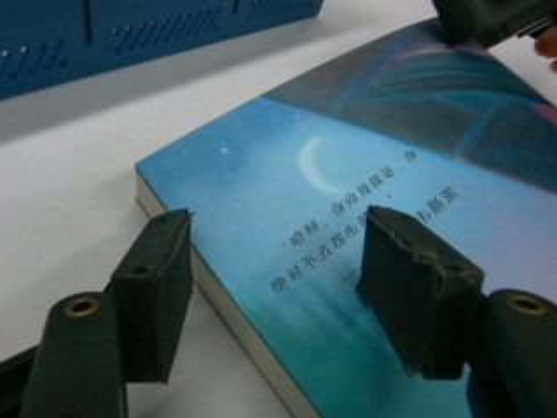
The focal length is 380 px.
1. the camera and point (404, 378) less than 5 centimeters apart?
nope
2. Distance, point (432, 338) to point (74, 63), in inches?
6 inches
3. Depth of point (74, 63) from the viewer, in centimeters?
15 centimeters
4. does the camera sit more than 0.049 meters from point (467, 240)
yep
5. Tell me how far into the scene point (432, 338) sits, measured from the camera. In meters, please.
0.07 meters
